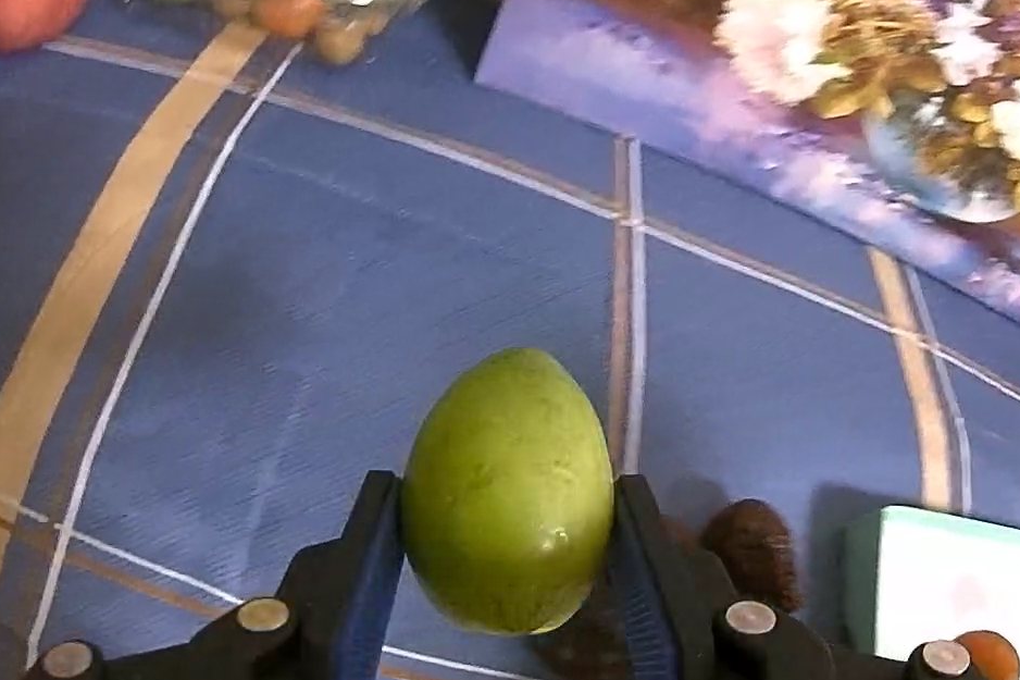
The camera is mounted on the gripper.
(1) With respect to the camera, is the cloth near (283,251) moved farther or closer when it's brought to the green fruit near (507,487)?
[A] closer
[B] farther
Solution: A
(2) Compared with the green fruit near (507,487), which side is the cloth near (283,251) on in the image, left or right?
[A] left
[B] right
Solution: A
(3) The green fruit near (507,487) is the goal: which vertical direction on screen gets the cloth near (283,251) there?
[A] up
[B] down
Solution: B
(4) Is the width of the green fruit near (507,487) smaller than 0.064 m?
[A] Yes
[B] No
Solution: A
